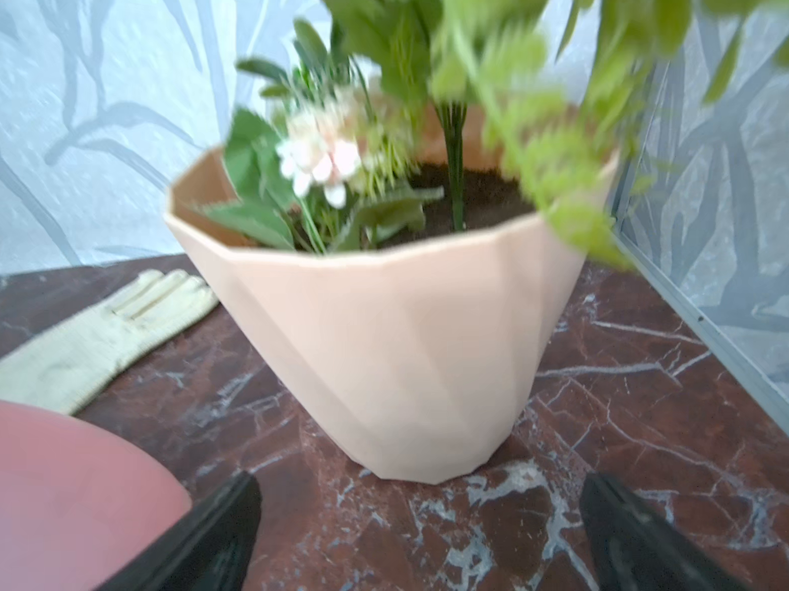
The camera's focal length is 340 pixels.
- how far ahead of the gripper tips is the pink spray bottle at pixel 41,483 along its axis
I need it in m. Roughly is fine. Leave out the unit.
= 0.03
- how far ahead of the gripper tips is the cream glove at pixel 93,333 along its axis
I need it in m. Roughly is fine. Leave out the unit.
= 0.24
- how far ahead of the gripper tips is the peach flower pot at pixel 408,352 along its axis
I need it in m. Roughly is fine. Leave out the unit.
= 0.03
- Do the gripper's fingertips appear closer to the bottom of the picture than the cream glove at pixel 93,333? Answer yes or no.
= yes
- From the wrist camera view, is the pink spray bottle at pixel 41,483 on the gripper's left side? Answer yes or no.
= yes
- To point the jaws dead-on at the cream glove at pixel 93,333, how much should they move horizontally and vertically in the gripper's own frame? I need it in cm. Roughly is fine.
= 35 to the left, 11 down
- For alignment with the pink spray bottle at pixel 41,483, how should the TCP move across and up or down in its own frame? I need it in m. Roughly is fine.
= 0.17 to the left, 0.05 down
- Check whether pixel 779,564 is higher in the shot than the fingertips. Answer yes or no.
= no
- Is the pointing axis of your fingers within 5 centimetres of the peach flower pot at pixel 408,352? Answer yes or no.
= yes
